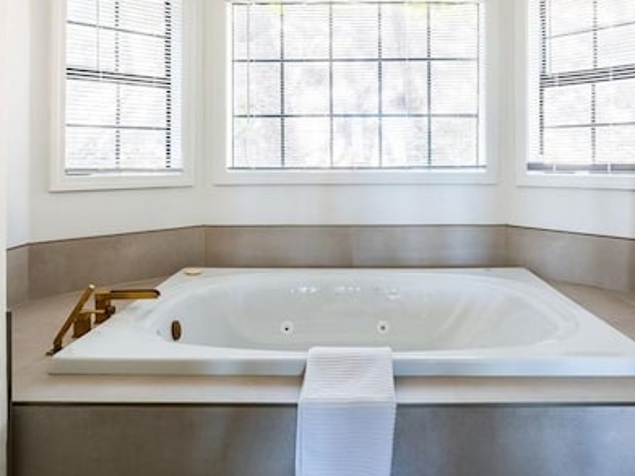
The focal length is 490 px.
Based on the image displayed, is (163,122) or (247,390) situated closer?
(247,390)

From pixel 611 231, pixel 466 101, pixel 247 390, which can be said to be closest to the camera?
pixel 247 390

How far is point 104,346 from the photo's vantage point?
5.23ft

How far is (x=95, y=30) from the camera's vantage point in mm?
2459

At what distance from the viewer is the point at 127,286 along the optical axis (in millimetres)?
2537

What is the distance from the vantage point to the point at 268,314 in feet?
8.11

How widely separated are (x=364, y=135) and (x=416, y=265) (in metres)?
0.79

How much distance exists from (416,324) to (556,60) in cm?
154

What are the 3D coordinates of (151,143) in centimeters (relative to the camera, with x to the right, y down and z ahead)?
(-87, -51, 269)

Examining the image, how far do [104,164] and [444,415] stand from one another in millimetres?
2065

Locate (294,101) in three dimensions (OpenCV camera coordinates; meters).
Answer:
(-0.12, -0.78, 2.79)

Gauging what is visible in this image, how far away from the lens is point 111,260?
2570 millimetres

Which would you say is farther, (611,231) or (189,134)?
(189,134)

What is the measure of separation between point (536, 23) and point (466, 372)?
2002 mm

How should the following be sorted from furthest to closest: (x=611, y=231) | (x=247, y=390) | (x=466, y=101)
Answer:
(x=466, y=101)
(x=611, y=231)
(x=247, y=390)

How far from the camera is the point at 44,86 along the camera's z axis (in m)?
2.38

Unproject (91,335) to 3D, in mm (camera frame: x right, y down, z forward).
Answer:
(-723, 310, 1696)

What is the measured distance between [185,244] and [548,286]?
1.88 meters

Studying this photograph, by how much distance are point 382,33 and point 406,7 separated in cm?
20

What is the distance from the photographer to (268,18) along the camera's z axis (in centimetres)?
274

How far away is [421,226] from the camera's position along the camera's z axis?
107 inches

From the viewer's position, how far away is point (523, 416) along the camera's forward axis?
125 centimetres
